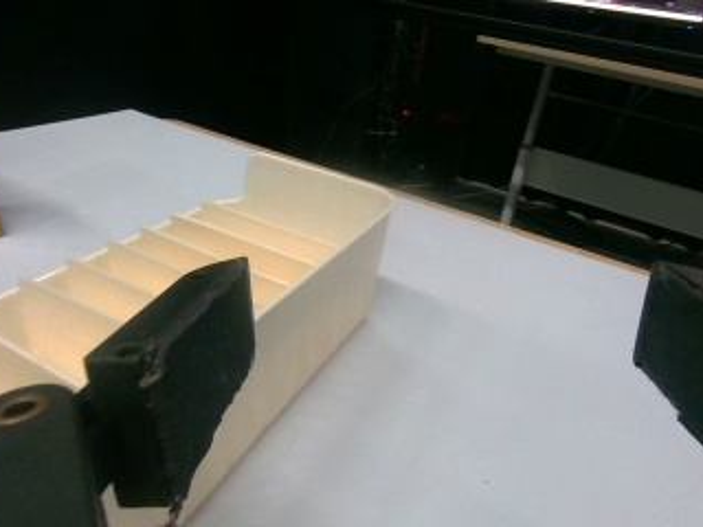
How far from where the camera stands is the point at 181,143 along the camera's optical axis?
611 mm

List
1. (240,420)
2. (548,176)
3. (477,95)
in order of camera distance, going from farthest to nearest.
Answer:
(477,95)
(548,176)
(240,420)

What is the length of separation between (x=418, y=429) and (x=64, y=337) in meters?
0.190

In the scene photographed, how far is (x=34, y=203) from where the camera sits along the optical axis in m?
0.449

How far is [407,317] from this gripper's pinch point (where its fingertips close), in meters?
0.247

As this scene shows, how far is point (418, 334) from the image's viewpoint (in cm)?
33.7

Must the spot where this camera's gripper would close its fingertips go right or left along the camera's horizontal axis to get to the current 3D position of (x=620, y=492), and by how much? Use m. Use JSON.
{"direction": "right", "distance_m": 0.123}

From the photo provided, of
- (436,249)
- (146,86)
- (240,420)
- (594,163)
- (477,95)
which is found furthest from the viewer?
(477,95)

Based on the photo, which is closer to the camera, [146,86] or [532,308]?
[532,308]

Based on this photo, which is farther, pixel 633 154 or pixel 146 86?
pixel 633 154

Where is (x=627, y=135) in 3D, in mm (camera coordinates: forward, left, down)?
(1775, -1085, -507)

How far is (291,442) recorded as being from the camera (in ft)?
0.834

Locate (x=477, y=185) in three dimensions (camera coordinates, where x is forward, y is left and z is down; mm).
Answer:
(2272, -616, -379)

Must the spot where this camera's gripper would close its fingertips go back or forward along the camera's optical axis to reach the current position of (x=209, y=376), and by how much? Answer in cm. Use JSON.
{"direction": "back", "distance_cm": 3.2}

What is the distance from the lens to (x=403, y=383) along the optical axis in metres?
0.296

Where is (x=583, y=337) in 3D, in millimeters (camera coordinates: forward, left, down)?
(351, -178, 57)

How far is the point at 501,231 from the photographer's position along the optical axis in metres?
0.496

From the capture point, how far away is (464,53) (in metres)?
2.165

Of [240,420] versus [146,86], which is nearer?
[240,420]

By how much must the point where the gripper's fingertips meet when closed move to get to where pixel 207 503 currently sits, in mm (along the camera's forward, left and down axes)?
(112, 84, 103)

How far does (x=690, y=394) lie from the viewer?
0.244ft

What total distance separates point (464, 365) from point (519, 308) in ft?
0.303

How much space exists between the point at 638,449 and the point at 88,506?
30.2cm

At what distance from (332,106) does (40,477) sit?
6.994ft

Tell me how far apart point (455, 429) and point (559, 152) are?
6.227ft

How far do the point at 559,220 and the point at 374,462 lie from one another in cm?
217.0

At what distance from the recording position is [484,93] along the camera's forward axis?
2.043 m
